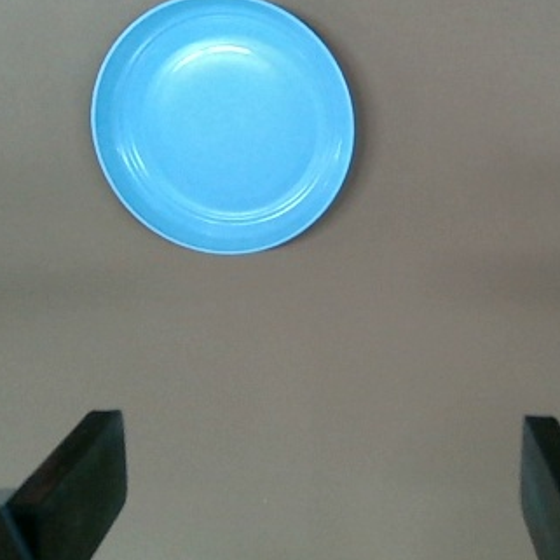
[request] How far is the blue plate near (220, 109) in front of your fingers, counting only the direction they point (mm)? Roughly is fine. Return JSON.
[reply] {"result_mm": 365}
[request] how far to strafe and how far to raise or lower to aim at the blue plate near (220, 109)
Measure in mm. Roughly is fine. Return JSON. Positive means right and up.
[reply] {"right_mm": -103, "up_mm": 77}
